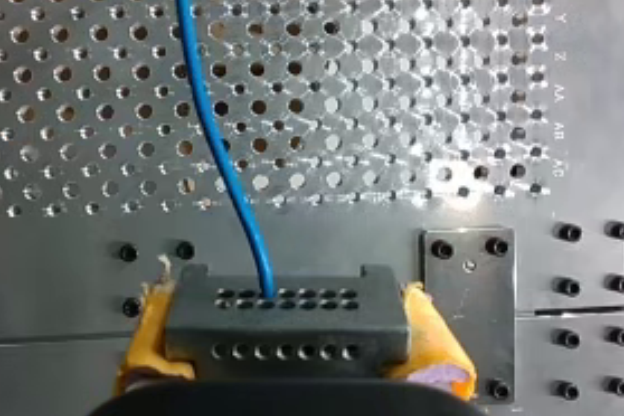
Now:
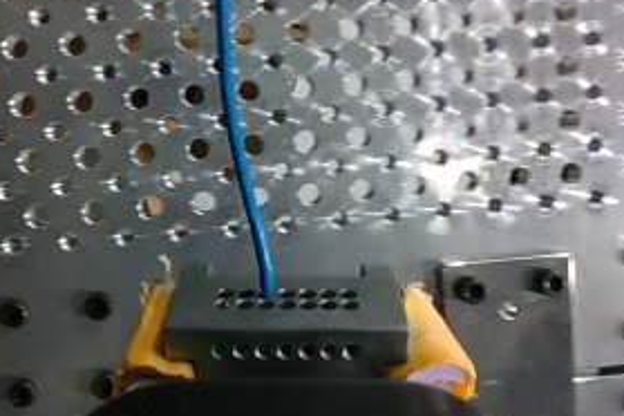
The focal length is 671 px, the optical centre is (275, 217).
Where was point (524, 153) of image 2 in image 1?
[485, 156]
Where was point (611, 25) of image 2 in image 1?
[550, 69]
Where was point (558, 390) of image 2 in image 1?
[502, 325]
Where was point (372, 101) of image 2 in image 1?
[380, 116]
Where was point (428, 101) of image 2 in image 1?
[419, 118]
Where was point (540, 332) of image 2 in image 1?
[490, 281]
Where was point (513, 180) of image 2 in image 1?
[477, 174]
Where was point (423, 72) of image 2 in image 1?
[417, 97]
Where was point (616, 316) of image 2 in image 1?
[546, 273]
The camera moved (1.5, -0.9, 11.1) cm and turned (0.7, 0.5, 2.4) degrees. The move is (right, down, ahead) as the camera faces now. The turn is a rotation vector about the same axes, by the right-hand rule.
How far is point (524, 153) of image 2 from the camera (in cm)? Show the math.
Same point in image 1: (485, 156)
Lens distortion: small
Without the rotation = (485, 156) rotated by (-0.7, -0.5, -2.4) degrees = (476, 156)
Shift in x = 476 - 524 = -48 px
Pixels from centre = 476 - 275 = 201 px
Depth = (focal length * move right - pixels from centre * move ahead) / shift = (671 * 1.5 - 201 * 11.1) / (-48) = (1006.5 - 2231.1) / (-48) = -1224.6 / (-48) = 25.5 cm
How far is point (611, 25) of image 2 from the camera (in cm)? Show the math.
Same point in image 1: (550, 69)
Lens distortion: small
Without the rotation = (550, 69) rotated by (-0.7, -0.5, -2.4) degrees = (536, 67)
Shift in x = 536 - 611 = -75 px
Pixels from centre = 536 - 275 = 261 px
Depth = (focal length * move right - pixels from centre * move ahead) / shift = (671 * 1.5 - 261 * 11.1) / (-75) = (1006.5 - 2897.1) / (-75) = -1890.6 / (-75) = 25.2 cm
